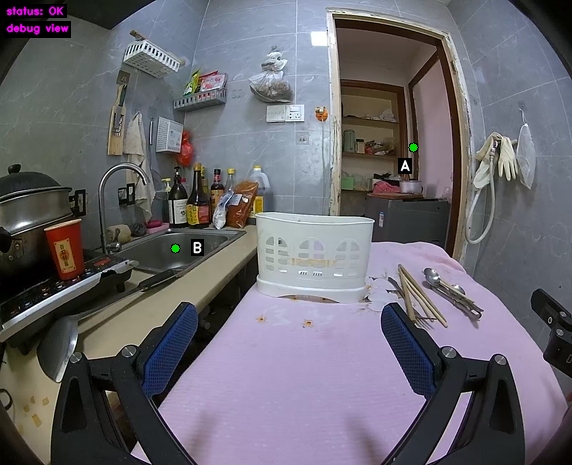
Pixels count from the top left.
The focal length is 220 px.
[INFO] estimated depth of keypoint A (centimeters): 178.4
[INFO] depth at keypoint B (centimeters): 79.2
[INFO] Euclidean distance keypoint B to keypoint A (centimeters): 219.3
